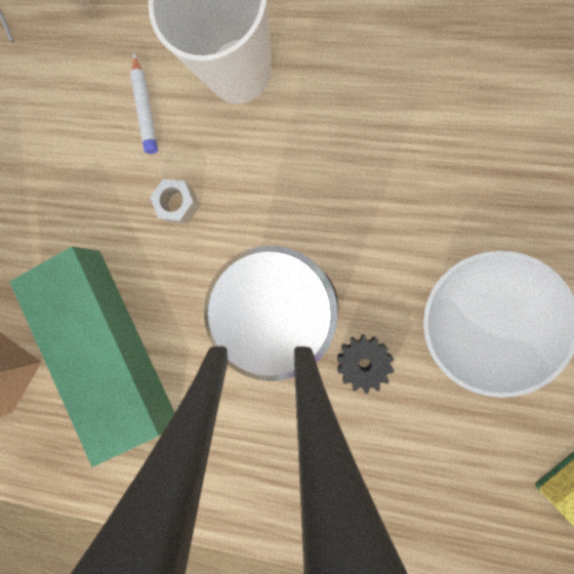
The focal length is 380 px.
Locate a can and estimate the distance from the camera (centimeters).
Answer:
(270, 311), 20.2 centimeters

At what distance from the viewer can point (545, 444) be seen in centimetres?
28.4

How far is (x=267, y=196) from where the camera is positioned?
1.030 ft

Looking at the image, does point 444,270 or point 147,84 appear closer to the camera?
point 444,270

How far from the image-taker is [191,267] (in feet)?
1.060

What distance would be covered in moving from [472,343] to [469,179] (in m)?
0.126

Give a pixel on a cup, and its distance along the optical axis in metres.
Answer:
[214,35], 0.302 metres

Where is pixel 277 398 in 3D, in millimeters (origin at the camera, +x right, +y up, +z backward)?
(-8, -92, -313)

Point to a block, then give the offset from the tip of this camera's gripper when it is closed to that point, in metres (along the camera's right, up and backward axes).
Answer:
(93, 353), offset (-0.143, -0.029, -0.171)

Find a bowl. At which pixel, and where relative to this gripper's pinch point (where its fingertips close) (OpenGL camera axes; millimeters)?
(500, 324), offset (170, -6, -159)

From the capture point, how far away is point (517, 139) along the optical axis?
0.287m

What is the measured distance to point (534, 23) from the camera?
11.24 inches

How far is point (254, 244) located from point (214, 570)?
104.4 centimetres

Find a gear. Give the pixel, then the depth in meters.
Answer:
[367, 372], 0.284 meters

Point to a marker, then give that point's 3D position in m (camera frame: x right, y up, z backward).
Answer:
[144,108], at (-0.120, 0.150, -0.317)

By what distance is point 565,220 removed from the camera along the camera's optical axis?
0.283 m

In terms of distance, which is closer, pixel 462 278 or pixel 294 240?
pixel 462 278

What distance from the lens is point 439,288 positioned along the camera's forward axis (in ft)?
0.901

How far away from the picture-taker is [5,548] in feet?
3.534

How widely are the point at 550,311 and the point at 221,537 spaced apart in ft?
1.039

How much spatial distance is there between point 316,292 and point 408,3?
0.854ft

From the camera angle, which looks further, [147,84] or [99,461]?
[147,84]

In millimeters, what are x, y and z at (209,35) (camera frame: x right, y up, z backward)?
(-61, 199, -299)
